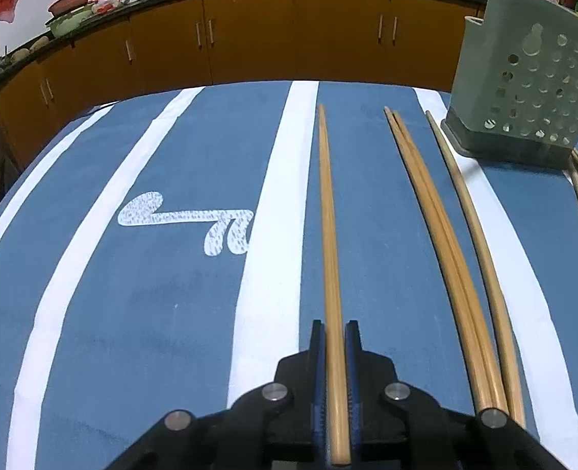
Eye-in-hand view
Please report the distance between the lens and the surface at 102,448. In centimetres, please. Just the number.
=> 9.6
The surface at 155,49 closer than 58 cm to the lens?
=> No
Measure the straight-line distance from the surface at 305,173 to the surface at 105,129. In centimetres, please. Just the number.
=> 25.2
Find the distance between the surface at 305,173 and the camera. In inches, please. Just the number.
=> 8.2
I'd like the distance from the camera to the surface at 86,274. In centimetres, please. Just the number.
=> 16.2
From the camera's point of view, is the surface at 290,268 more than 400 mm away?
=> No
